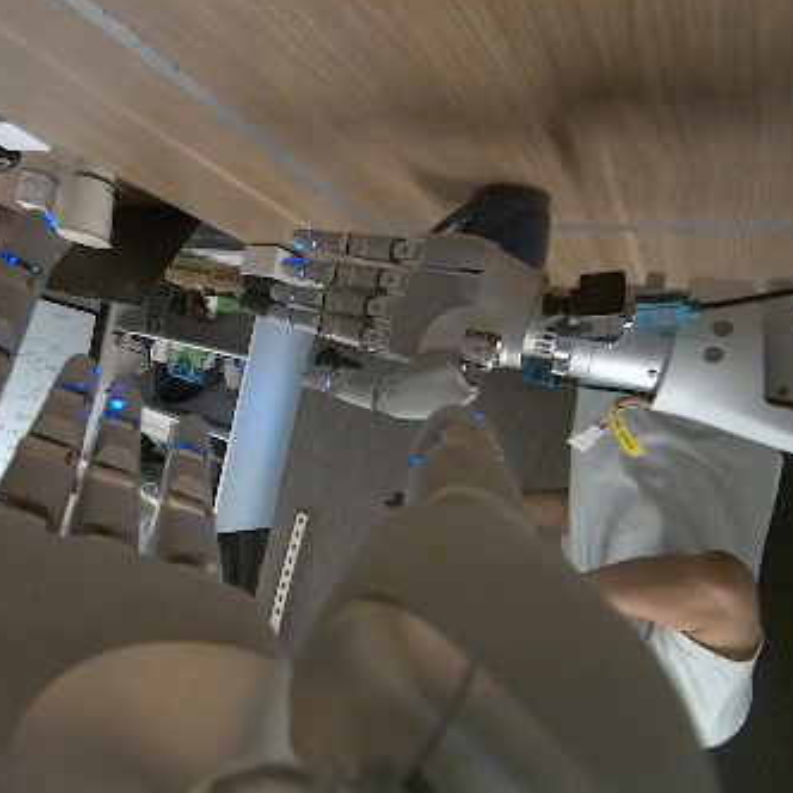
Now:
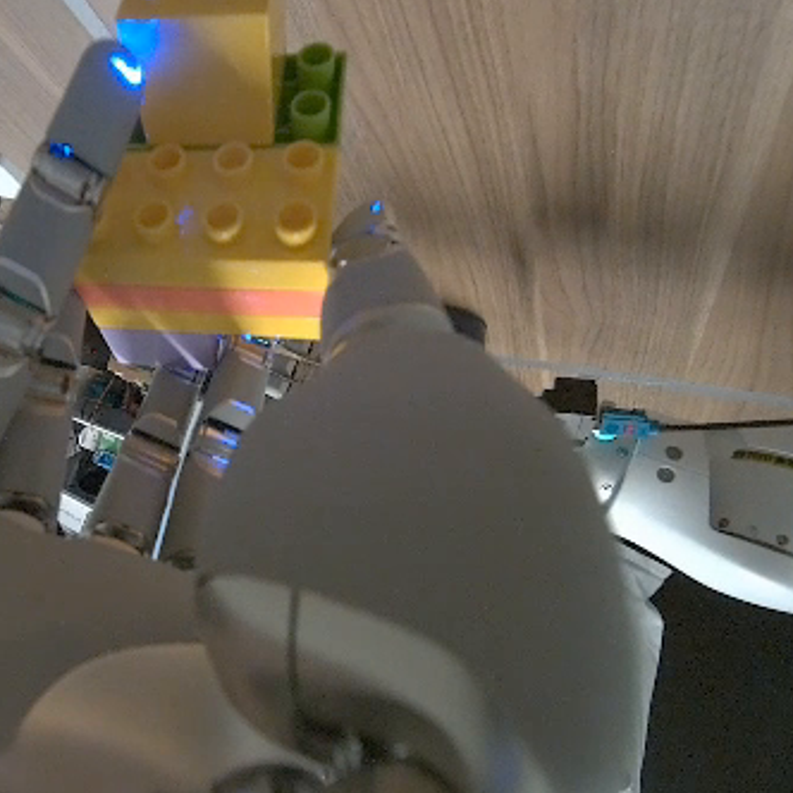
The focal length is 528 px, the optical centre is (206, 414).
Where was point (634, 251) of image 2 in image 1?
[722, 101]
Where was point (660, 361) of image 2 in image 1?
[771, 207]
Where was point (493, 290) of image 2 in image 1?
[553, 166]
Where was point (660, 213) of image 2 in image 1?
[752, 55]
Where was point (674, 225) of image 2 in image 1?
[774, 65]
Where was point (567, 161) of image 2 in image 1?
[621, 19]
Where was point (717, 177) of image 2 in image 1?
out of view
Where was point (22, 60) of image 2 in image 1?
out of view
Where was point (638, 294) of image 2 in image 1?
[735, 143]
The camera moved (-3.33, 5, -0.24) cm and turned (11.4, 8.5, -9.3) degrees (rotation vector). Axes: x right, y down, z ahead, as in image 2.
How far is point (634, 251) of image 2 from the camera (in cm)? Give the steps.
In image 1: (722, 101)
Lens distortion: small, but non-square pixels can throw off triangulation
Depth ≈ 35.4 cm
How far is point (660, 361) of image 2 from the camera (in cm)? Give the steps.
In image 1: (771, 207)
Lens distortion: small, but non-square pixels can throw off triangulation
Depth ≈ 45.3 cm
